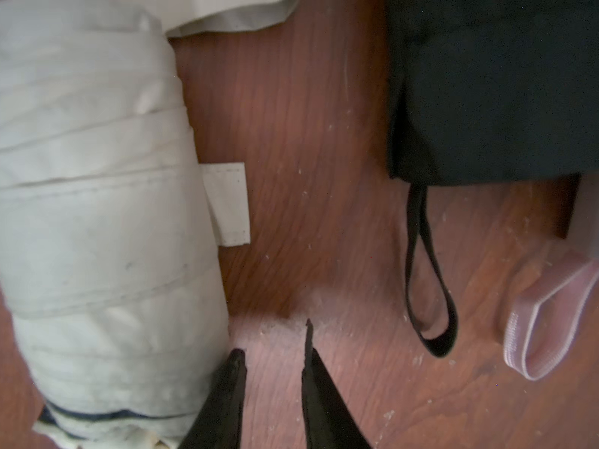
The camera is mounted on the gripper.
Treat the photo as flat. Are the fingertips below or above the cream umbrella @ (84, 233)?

below

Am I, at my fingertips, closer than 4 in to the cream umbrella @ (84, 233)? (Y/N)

Y

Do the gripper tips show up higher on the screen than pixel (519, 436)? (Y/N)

Y

